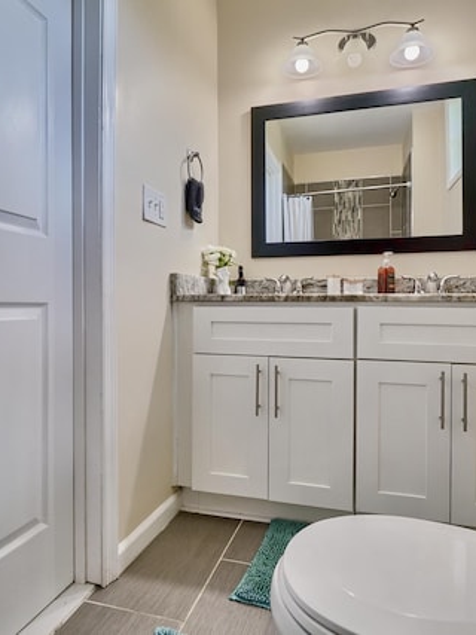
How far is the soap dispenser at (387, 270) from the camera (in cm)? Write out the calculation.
Endpoints: (386, 251), (386, 293)
Actual size ≈ 18.2 cm
Size in the image = 293 - 251 = 42 px
Focal length ≈ 400 px
Depth = focal length * actual size / size in the image = 400 * 18.2 / 42 = 173.3 cm
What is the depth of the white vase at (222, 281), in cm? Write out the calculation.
Endpoints: (221, 267), (223, 295)
Actual size ≈ 13.4 cm
Size in the image = sqrt((223 - 221)^2 + (295 - 267)^2) = 28 px
Depth = focal length * actual size / size in the image = 400 * 13.4 / 28 = 191.4 cm
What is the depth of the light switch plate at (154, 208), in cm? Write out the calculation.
Endpoints: (152, 187), (152, 224)
Actual size ≈ 13.2 cm
Size in the image = 224 - 187 = 37 px
Depth = focal length * actual size / size in the image = 400 * 13.2 / 37 = 142.7 cm
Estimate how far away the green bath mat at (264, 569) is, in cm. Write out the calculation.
Endpoints: (289, 519), (248, 605)
Actual size ≈ 29.4 cm
Size in the image = sqrt((289 - 248)^2 + (605 - 519)^2) = 95 px
Depth = focal length * actual size / size in the image = 400 * 29.4 / 95 = 123.8 cm
